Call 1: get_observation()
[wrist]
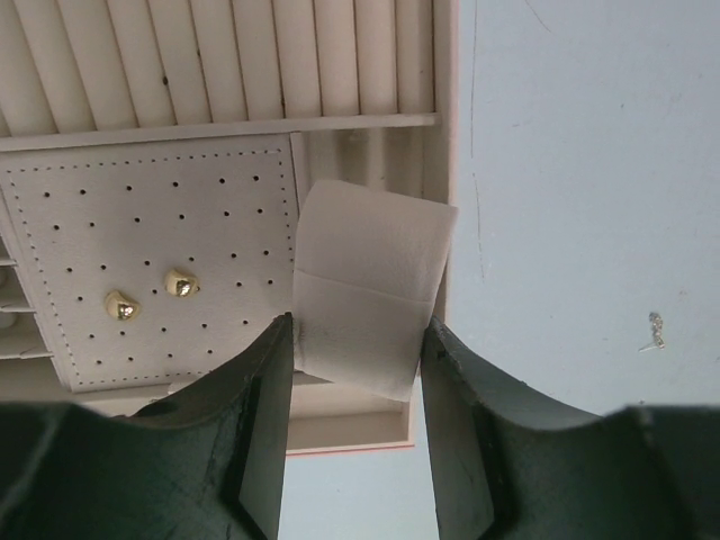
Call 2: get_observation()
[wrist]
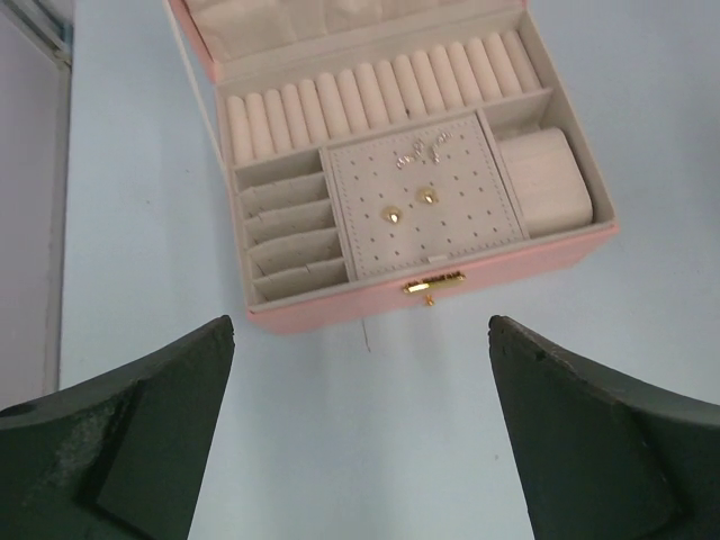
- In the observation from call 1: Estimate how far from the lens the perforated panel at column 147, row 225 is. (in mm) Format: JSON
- {"answer_mm": 160}
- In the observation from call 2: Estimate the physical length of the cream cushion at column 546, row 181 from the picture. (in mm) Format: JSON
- {"answer_mm": 65}
